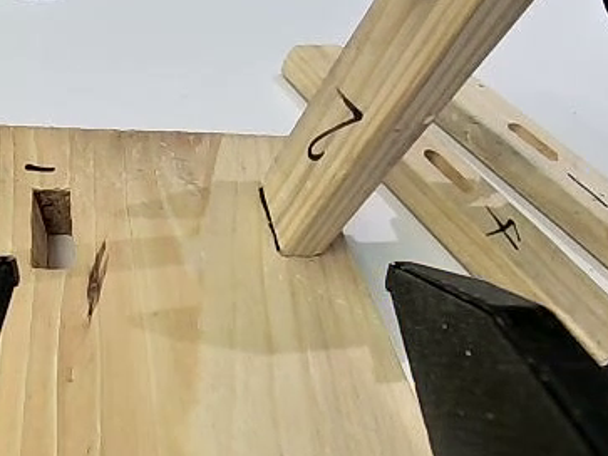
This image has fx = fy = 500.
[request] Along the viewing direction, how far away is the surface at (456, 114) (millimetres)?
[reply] 314 mm
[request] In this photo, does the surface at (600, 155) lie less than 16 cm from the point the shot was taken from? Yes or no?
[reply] no
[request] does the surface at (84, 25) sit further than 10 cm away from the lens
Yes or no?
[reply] yes
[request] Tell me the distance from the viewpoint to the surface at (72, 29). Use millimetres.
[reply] 260 mm
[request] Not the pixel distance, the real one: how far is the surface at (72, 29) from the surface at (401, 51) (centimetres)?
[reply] 19.4 cm
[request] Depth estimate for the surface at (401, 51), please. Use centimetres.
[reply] 15.5 cm
